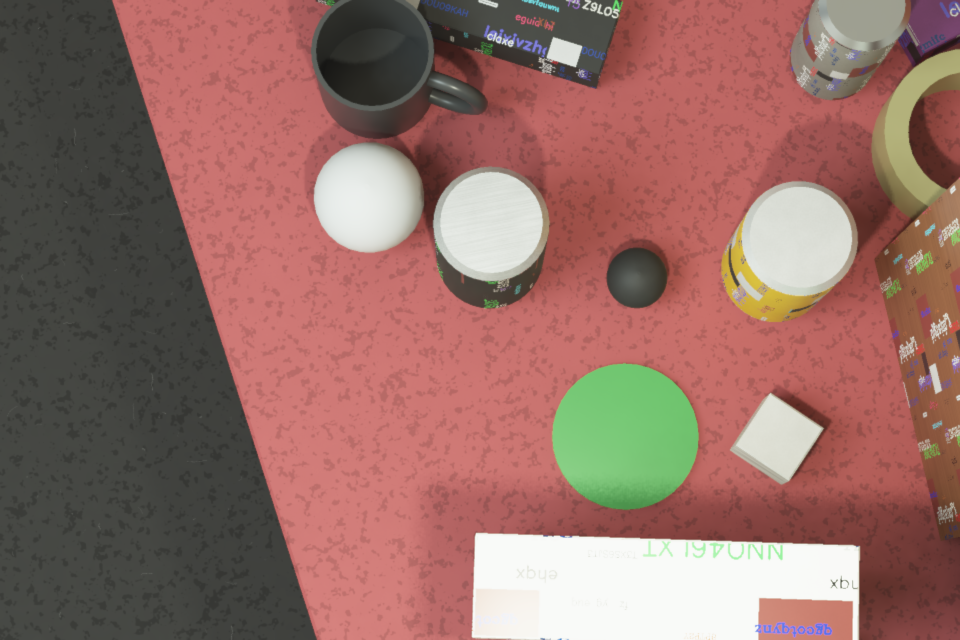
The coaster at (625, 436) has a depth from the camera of 1.46 m.
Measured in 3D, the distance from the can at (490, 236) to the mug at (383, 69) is 0.18 m.
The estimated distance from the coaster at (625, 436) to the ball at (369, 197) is 0.22 m.
